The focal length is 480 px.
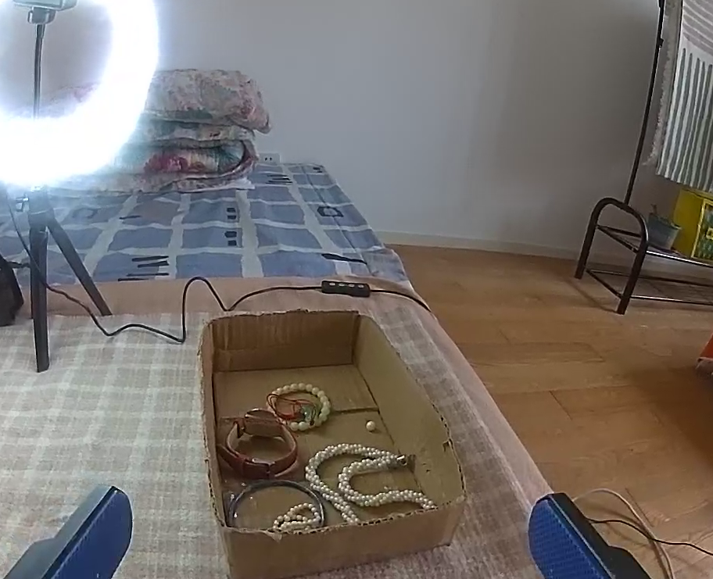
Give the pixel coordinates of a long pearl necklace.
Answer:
[345,480]

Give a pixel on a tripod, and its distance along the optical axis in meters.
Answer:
[37,57], 0.367 meters

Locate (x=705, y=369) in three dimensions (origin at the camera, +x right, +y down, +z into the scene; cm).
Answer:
(118.3, 22.6, 129.6)

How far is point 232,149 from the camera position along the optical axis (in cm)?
119.3

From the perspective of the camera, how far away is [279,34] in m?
1.506

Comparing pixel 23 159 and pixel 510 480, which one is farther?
pixel 23 159

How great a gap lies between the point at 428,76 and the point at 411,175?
39.7cm

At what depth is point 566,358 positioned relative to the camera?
128.6cm

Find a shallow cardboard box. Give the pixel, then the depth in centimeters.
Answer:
(406,529), 27.6 centimeters

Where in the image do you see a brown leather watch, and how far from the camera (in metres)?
(257, 441), 0.390 metres

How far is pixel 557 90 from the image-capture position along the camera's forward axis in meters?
1.786

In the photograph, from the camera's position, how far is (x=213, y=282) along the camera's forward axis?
67.4cm

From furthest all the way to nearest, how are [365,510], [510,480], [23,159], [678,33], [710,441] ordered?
1. [678,33]
2. [710,441]
3. [23,159]
4. [510,480]
5. [365,510]

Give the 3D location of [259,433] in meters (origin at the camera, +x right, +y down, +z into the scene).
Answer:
(-0.082, 0.121, 0.387)

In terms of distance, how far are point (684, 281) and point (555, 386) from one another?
1623 mm

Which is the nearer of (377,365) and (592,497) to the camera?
(377,365)

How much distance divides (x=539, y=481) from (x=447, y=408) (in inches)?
4.60

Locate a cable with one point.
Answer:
[185, 310]

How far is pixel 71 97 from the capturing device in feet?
3.268

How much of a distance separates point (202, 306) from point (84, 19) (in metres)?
1.361

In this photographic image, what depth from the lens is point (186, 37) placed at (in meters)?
1.433

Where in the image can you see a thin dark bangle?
(270, 497)

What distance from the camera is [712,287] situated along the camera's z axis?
7.185 ft
